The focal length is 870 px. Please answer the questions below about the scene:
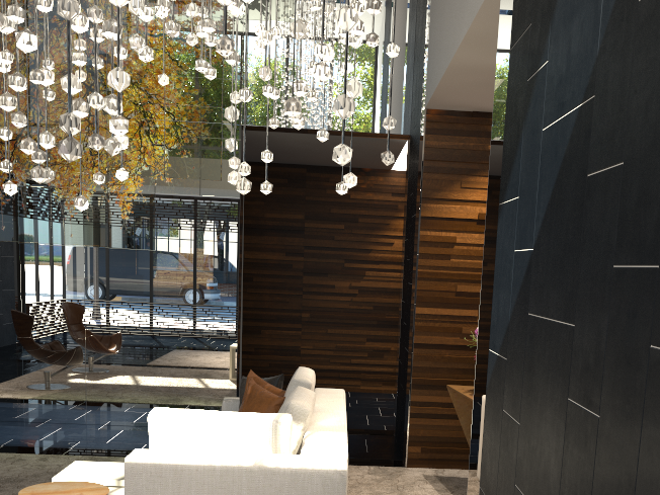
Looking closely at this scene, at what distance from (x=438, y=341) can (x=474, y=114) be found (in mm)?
1735

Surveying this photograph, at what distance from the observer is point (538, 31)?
294 cm

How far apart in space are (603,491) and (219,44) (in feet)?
3.93

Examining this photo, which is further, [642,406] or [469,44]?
[469,44]

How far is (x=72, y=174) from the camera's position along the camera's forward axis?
7.40m

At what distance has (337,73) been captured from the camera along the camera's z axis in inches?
328

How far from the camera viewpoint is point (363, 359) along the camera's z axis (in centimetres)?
1119

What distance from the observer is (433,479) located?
650 centimetres

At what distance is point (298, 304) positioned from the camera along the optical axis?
11.2 metres

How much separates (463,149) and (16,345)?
448cm

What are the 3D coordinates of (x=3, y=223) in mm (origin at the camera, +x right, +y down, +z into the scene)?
(-2617, -165, 7397)

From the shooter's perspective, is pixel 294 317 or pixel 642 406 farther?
pixel 294 317

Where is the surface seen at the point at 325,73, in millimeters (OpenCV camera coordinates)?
(-6, -361, 1977)

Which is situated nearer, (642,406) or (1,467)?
(642,406)

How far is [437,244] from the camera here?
6.91m

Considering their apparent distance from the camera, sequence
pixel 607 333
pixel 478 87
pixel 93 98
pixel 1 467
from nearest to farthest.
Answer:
pixel 607 333, pixel 93 98, pixel 478 87, pixel 1 467

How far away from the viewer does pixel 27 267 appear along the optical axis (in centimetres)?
831

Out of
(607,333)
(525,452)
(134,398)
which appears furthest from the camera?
(134,398)

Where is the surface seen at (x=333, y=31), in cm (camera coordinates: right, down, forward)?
(5, -187, 832)

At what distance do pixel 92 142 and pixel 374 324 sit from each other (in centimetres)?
925

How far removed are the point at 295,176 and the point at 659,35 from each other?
31.3 ft

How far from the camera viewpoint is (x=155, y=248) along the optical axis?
8.30 m

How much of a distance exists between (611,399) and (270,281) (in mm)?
9470
